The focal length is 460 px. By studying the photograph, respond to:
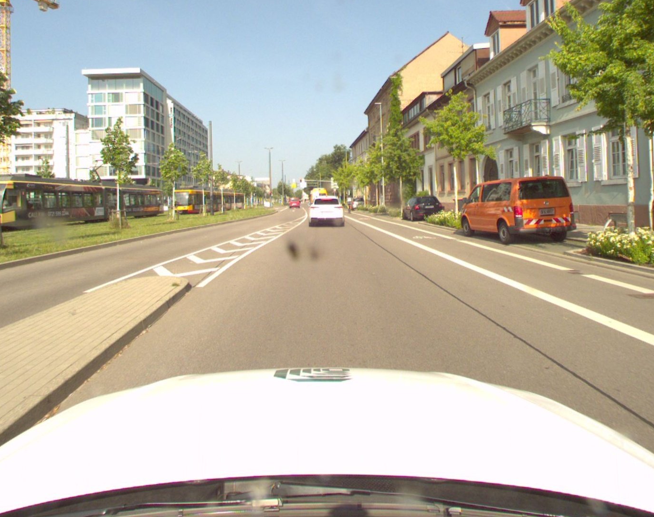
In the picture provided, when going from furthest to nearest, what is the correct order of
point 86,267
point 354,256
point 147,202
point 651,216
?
point 147,202 > point 651,216 > point 354,256 > point 86,267

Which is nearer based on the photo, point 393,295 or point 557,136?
point 393,295

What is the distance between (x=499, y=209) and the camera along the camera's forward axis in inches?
572

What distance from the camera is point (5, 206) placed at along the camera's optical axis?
2732cm

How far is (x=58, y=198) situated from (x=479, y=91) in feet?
95.3

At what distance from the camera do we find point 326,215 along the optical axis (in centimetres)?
2261

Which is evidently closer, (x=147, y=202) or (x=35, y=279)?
(x=35, y=279)

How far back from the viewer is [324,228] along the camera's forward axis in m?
25.1

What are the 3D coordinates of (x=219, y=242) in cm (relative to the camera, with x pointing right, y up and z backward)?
(-401, 59, -1692)

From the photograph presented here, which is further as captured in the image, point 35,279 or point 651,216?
point 651,216

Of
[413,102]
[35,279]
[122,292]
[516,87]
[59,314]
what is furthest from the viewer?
[413,102]

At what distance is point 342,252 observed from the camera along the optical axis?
1367 cm

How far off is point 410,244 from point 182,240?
344 inches

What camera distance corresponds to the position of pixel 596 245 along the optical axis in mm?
10582

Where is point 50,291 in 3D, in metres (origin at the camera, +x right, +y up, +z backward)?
(-4.73, -0.54, -7.82)

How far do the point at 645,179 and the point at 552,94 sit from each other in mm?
6439

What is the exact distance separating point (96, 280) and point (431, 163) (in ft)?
111

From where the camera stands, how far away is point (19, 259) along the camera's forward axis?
447 inches

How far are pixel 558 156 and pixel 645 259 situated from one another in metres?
11.8

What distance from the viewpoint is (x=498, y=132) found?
83.9 ft

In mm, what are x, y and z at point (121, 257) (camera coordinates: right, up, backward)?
(-5680, 52, -12596)

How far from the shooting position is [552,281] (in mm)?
8674

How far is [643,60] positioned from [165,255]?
12.2 meters
